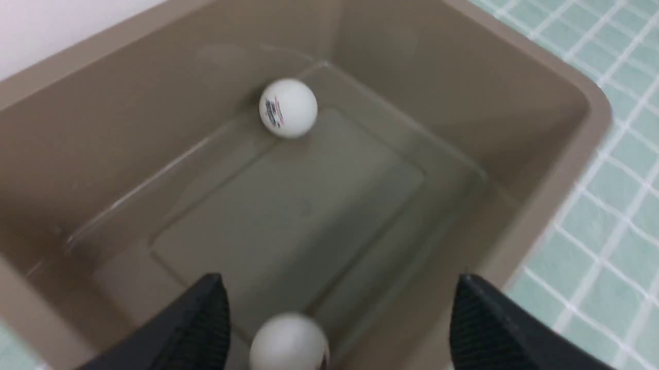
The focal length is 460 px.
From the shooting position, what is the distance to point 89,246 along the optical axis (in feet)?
0.869

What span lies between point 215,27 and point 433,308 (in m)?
0.193

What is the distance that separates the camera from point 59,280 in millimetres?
223

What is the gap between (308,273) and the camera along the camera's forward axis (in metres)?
0.281

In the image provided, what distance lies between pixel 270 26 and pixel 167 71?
0.084 meters

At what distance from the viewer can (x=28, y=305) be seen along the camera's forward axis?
0.538 ft

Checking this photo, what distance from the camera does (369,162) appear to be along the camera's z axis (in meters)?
0.334

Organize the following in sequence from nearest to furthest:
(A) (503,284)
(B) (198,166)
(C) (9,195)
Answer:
(A) (503,284)
(C) (9,195)
(B) (198,166)

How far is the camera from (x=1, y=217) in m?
0.216

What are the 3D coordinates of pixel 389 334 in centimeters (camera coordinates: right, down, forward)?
(2.9, 7.2, 23.4)

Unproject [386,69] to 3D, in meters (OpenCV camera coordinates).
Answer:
(0.042, -0.093, 0.352)

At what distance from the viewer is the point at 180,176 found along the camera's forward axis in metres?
0.299

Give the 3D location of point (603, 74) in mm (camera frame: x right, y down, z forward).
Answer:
(259, -111, 445)

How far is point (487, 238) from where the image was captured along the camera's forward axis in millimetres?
234

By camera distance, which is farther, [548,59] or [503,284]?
[548,59]

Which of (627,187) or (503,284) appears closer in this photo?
(503,284)

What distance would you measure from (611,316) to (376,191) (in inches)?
6.78

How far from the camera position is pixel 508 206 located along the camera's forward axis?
254 millimetres

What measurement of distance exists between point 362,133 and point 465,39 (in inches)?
3.76

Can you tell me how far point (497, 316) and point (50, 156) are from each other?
0.218 metres

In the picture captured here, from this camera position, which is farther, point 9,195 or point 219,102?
point 219,102

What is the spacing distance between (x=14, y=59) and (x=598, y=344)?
407 millimetres

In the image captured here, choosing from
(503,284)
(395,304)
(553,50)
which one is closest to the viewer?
(503,284)
